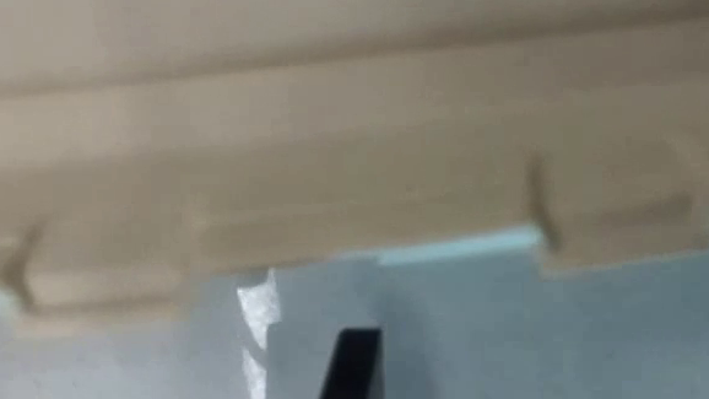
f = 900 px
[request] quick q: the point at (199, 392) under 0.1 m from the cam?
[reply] No
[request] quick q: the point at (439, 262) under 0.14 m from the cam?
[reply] No
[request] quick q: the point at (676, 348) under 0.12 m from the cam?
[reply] No
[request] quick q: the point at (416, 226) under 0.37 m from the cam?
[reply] Yes
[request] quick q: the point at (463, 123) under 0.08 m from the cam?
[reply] No
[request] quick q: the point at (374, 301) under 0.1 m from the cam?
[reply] No
